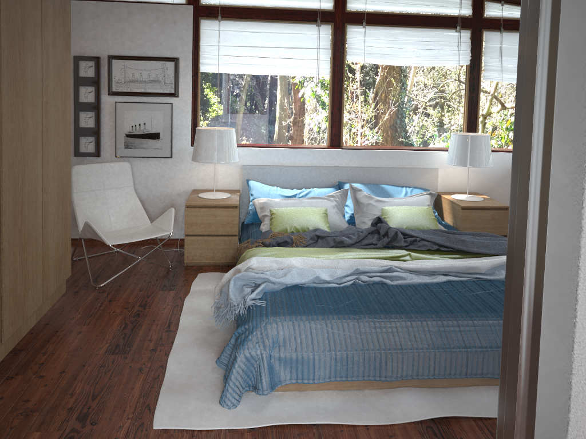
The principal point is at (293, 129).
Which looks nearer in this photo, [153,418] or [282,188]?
[153,418]

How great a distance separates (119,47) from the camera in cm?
447

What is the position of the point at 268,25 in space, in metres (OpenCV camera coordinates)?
(-0.23, -0.97, 4.69)

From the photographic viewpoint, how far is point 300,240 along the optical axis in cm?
350

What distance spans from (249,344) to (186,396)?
0.36m

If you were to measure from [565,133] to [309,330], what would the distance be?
2029 millimetres

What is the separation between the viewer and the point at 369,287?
2889mm

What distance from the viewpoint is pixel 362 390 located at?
7.79 feet

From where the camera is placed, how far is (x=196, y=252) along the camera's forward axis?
13.2 feet

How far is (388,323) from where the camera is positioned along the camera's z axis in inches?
97.1

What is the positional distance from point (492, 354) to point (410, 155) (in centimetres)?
254

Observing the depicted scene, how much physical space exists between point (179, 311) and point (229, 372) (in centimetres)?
103

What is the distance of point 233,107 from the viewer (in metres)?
4.74

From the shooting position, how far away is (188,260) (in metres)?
4.02

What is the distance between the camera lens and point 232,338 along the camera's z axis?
246 centimetres

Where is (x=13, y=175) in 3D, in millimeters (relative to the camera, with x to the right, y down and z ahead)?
(-1312, 217, 2344)

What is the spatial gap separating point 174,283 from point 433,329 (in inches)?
77.5

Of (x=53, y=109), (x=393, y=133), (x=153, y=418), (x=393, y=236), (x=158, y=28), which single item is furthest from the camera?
(x=393, y=133)

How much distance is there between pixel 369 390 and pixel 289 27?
3.23 metres

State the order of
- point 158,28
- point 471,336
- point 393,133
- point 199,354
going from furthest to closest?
point 393,133, point 158,28, point 199,354, point 471,336

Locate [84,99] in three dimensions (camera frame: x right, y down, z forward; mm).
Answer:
(-1849, -265, 4439)

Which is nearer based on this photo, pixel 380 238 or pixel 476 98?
pixel 380 238
